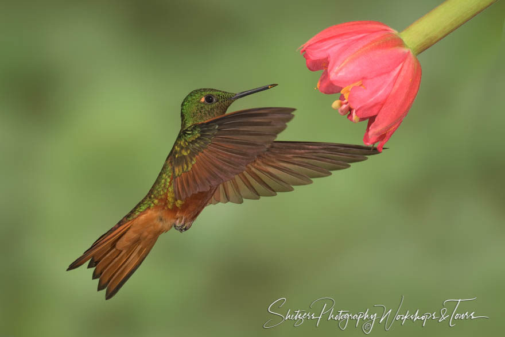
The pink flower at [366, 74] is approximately four centimetres in width.
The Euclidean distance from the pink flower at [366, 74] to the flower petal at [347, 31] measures two centimetres.
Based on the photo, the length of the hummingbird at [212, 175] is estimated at thirteen centimetres.
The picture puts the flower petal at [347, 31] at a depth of twenty-seven centimetres.
